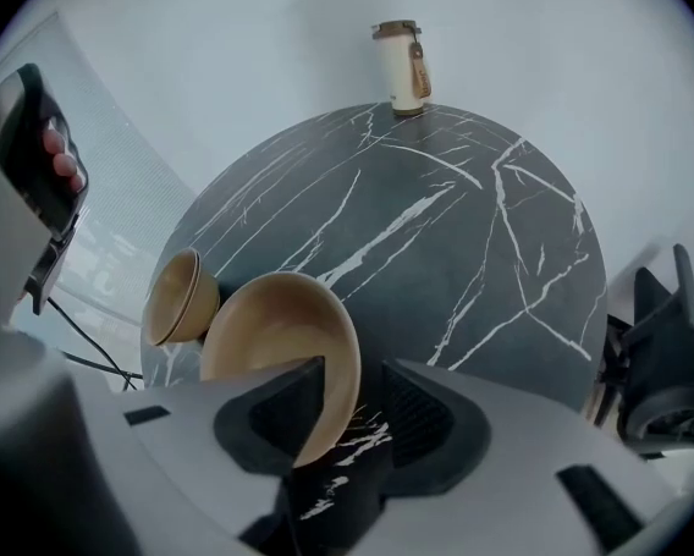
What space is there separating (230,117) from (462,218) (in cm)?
101.1

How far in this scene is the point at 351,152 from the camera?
274mm

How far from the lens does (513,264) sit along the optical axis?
4.77 inches

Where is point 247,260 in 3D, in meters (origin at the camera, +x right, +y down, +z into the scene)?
(-0.128, -0.021, 0.221)

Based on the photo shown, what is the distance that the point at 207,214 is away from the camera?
34.4cm

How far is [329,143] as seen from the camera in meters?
0.32

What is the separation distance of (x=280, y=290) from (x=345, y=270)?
64 mm

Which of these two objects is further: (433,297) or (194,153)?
(194,153)

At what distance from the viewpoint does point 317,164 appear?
0.937 feet

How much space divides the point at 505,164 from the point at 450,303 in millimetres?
216

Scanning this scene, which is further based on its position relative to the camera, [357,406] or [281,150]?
[281,150]

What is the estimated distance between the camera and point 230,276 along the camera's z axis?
0.22 metres

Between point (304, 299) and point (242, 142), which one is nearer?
point (304, 299)

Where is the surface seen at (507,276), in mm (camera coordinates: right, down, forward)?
(129, 0, 119)

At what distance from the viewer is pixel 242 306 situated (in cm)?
13.4

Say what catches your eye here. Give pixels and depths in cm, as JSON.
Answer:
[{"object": "bowl", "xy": [279, 328], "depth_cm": 13.9}]

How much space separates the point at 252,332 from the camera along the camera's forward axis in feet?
0.45

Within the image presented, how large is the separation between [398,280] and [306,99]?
692 millimetres
